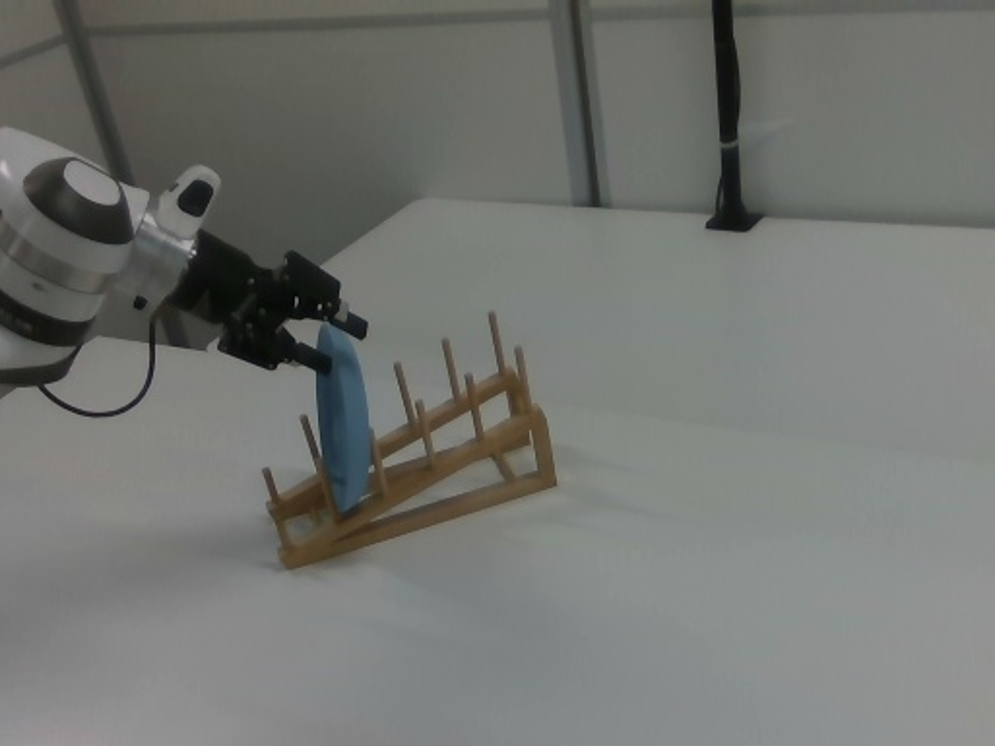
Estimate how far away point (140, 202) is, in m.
1.021
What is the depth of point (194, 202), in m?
1.036
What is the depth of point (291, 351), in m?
1.160
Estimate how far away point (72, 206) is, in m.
0.907
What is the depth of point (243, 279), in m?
1.069
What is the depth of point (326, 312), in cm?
110.5
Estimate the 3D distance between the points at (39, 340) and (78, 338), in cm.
3.6
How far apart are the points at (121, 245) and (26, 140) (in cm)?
13.9
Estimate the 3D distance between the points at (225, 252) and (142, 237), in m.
0.078
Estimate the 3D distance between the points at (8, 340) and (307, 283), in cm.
26.0
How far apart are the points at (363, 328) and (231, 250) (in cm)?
14.2
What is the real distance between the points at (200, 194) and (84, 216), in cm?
14.4
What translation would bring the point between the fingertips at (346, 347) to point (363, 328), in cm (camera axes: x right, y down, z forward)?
2.2, -1.6, -2.6
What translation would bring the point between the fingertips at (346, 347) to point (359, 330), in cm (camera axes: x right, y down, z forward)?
1.9, -1.4, -3.1
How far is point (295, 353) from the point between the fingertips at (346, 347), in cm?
5.0
